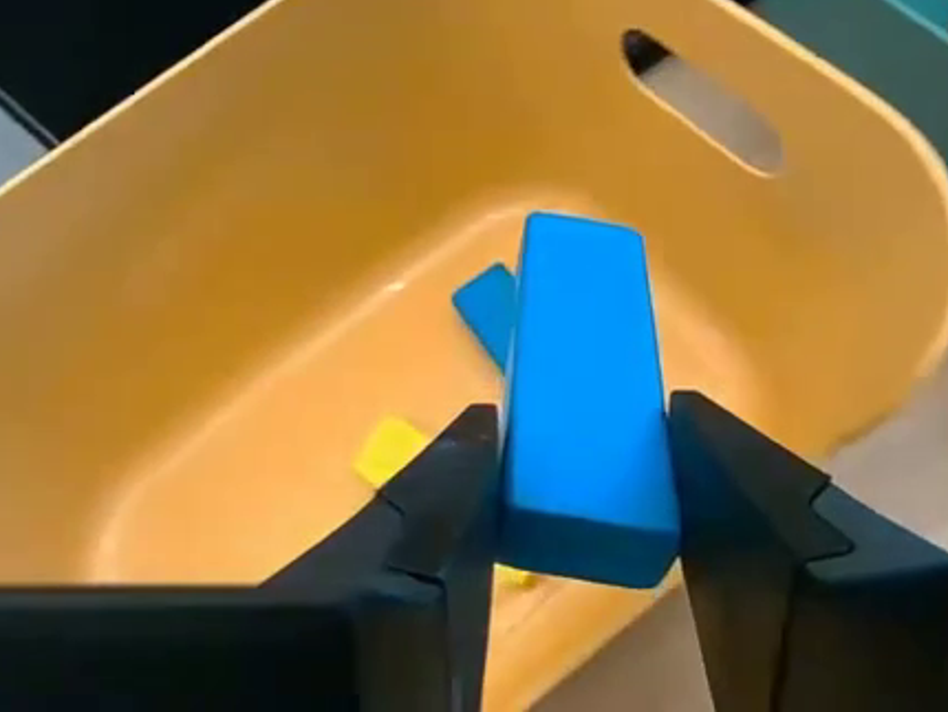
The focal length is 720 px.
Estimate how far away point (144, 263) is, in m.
0.225
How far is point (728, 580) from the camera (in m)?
0.073
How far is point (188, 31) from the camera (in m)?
1.257
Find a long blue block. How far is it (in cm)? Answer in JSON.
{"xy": [587, 501], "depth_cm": 8.8}
